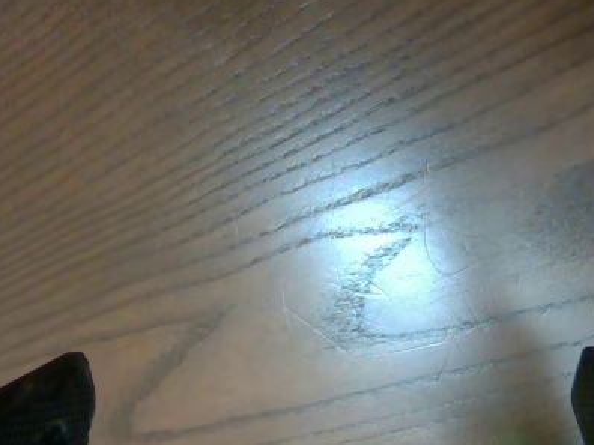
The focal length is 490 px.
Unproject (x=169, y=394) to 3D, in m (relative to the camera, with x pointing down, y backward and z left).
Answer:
(0.081, -0.236, 0.060)

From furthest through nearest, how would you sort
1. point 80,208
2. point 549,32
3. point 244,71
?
point 80,208 → point 244,71 → point 549,32

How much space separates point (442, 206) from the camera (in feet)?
0.543

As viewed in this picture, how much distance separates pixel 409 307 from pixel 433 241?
1.23 inches

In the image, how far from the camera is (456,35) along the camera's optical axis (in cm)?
13.8

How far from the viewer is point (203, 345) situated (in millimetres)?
216

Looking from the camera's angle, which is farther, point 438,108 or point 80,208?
point 80,208

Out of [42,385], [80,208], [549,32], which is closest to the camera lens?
[42,385]

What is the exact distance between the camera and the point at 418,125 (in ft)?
0.502

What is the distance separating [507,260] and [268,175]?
0.091 meters

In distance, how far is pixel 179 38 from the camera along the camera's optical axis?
0.502 feet

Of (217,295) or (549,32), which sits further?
(217,295)

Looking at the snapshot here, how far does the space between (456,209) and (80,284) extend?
155 millimetres

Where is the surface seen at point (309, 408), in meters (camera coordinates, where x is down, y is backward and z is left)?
(0.085, -0.225, -0.006)

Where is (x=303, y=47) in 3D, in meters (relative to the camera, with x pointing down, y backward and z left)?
(-0.053, -0.148, -0.002)

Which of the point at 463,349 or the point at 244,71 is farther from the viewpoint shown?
the point at 463,349

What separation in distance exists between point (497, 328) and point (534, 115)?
0.280 feet

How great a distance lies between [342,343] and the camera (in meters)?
0.203

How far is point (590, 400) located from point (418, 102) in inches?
3.78

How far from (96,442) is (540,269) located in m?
0.235

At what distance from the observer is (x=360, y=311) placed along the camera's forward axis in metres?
0.193

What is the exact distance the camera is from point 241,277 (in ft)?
0.639

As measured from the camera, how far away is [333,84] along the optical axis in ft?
0.498
